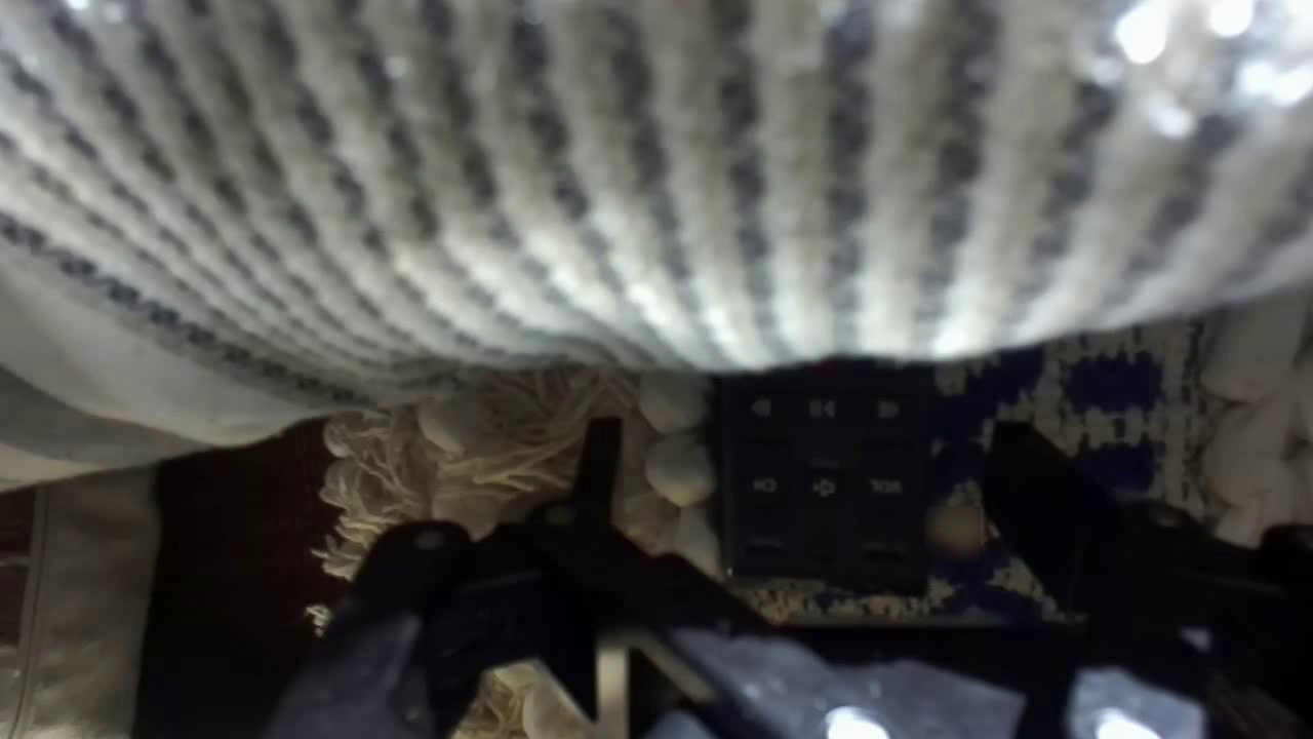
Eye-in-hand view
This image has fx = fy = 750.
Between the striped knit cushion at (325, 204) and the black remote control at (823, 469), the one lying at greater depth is the black remote control.
